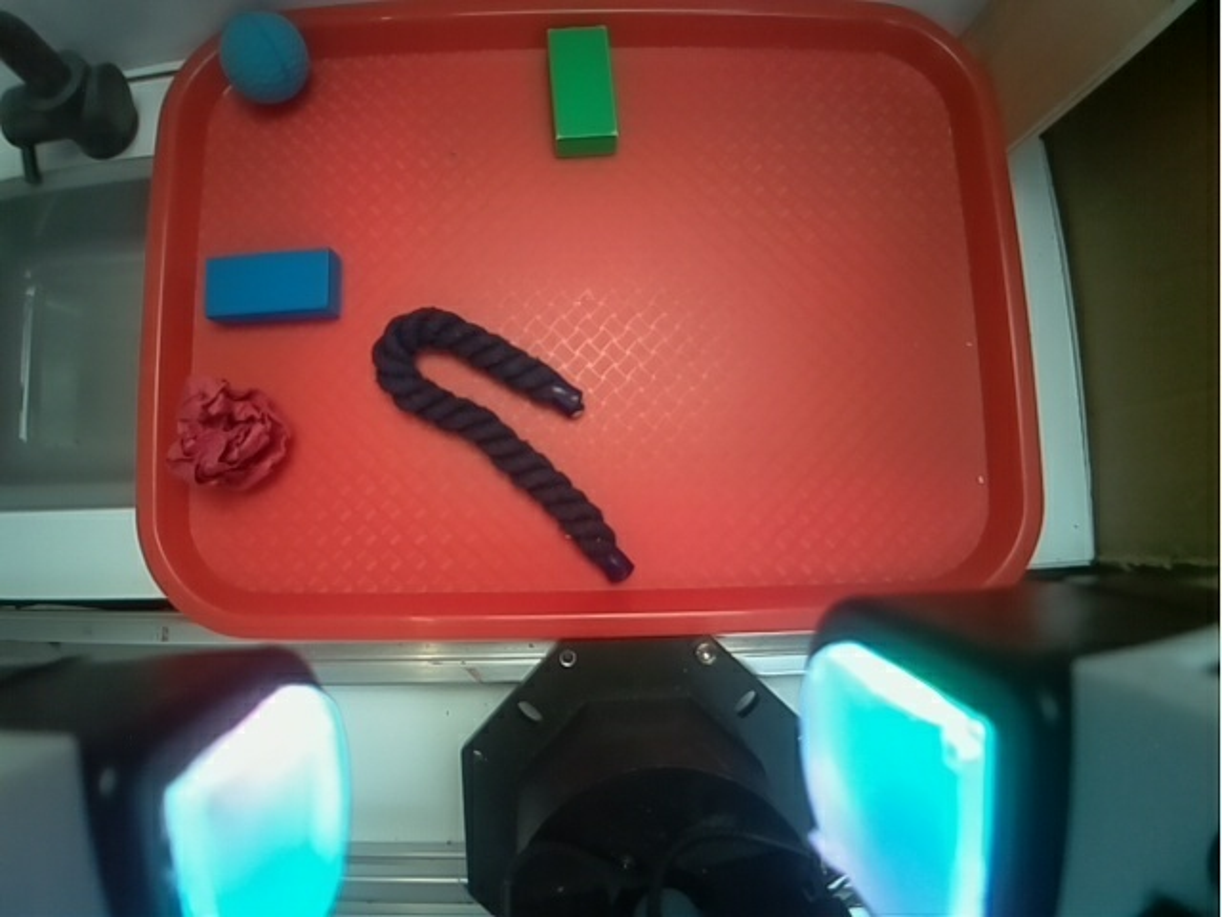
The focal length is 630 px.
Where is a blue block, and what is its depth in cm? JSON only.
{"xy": [273, 285], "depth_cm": 27.9}
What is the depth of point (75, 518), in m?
0.290
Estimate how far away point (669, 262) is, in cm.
28.9
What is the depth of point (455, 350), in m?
0.275
